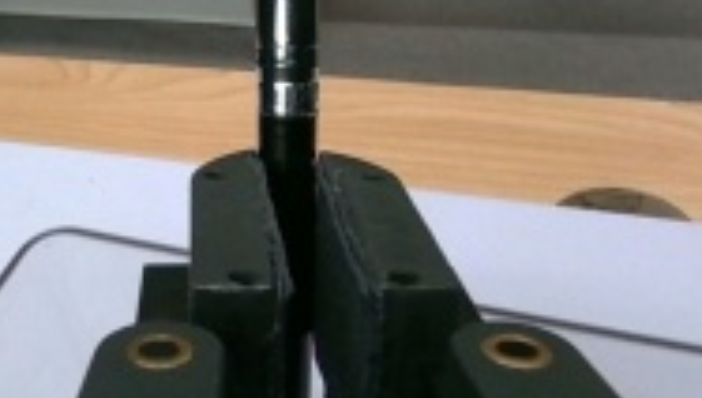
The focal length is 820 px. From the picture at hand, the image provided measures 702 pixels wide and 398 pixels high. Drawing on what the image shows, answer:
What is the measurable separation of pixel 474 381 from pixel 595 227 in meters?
0.223

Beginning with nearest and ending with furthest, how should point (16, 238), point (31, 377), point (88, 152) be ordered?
point (31, 377), point (16, 238), point (88, 152)

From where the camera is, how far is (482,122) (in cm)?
35.7

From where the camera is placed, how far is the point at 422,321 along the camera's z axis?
7.8 cm

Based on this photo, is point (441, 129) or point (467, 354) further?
point (441, 129)

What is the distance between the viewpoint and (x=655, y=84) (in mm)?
1403

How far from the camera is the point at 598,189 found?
32.2 centimetres

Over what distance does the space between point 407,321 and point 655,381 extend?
17.8 cm

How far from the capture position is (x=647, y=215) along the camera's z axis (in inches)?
12.25

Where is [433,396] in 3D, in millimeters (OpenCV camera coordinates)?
(7, 18, 79)

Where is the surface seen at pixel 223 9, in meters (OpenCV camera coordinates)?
(-0.236, -0.350, 1.477)

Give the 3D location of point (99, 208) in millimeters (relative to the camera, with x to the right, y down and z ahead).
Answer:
(-95, 4, 298)

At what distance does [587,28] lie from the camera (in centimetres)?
154.3

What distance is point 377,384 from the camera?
0.079 meters

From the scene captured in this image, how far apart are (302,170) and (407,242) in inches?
0.78

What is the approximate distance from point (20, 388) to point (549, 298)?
162 millimetres

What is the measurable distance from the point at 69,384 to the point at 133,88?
19.3cm

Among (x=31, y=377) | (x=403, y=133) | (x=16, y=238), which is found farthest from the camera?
(x=403, y=133)

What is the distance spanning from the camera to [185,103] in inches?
14.94

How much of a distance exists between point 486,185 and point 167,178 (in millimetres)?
123

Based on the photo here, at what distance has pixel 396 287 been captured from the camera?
7.6cm

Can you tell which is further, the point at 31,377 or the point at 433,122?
the point at 433,122
